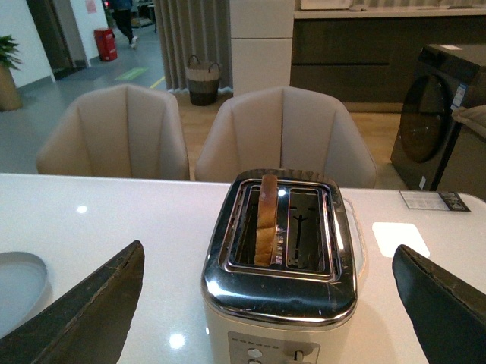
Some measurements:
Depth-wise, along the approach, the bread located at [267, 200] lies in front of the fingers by 8.0 in.
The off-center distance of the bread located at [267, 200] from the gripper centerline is 0.7 in right.
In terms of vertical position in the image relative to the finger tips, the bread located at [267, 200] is further up.
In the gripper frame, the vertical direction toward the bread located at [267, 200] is down.
